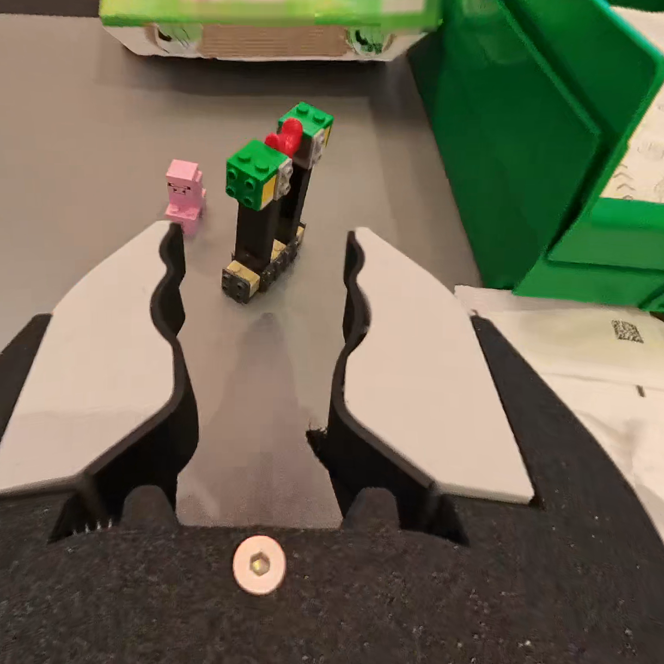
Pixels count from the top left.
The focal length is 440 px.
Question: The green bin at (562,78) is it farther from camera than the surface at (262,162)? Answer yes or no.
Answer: Yes.

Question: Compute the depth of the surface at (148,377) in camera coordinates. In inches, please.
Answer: The surface at (148,377) sits about 3.0 in away.

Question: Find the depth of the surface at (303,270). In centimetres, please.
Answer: That's 23.0 cm.

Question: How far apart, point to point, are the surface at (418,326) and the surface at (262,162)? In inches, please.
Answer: It comes to 3.5 in.

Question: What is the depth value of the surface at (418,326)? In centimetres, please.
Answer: Estimated at 9.4 cm.

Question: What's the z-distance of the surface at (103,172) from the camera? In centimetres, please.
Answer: 23.0 cm from the camera.

